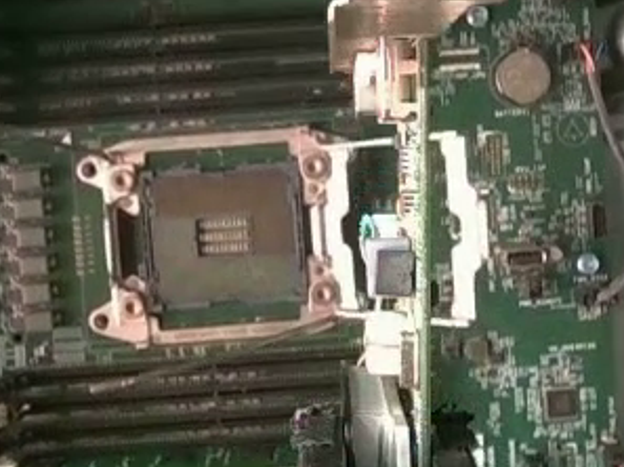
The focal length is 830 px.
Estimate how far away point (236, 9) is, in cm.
30.1
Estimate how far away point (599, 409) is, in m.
0.311
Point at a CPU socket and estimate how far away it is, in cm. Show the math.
Position in the image: (225, 249)
Edge pixels: (108, 244), (339, 230)
Size in pixels = √((339 − 108)² + (244 − 230)²) = 231 px
True size ≈ 8.4 cm
Depth = focal length × true size ÷ size in pixels = 830 × 8.4 ÷ 231 = 30.2 cm
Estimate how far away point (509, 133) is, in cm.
30.7
